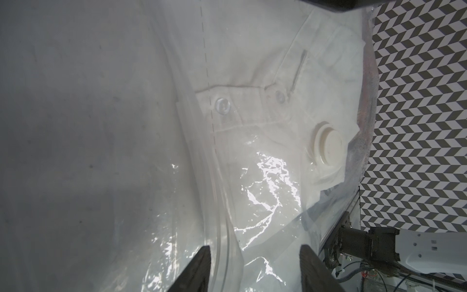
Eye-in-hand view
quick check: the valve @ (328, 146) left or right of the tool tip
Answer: right
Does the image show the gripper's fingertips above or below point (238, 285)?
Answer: above
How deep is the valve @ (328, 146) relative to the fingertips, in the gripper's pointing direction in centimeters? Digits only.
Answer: 11.1
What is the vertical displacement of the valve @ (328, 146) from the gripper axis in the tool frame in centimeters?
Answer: up 0.3
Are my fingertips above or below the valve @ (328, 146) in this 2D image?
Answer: below
